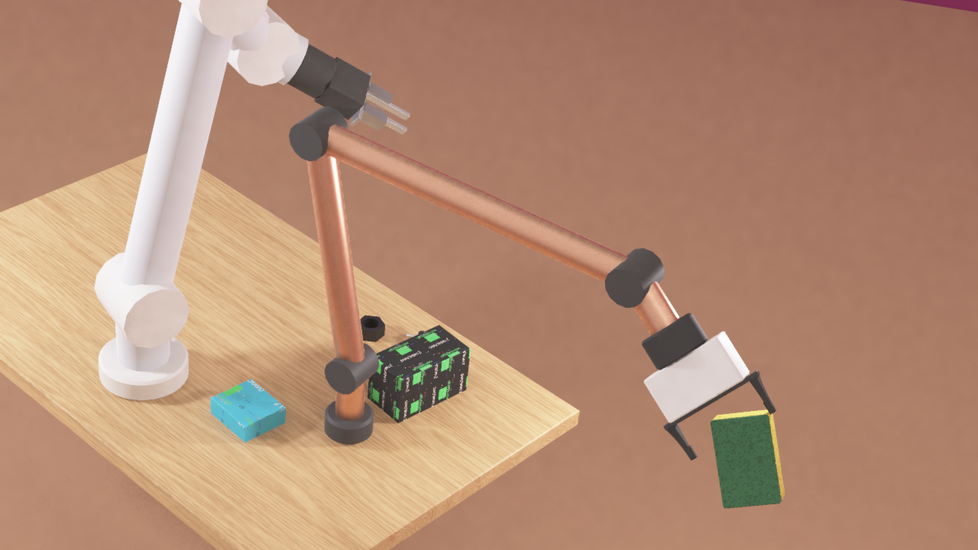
how far between the box seen at (247, 410) and the spot at (196, 438)

0.08 m

What's the distance from my viewpoint to the spot at (144, 98)?

It's about 4.34 m away.

Guess how far the box seen at (247, 410) is from the lens.

2.35 m, roughly.

Between the nut seen at (372, 328) and the spot at (633, 273), which is further from where the shot was taken?

The nut seen at (372, 328) is the farther one.

Tell me which of the spot at (202, 244) and the sponge seen at (747, 459) is more distant from the lens.

My answer is the spot at (202, 244).

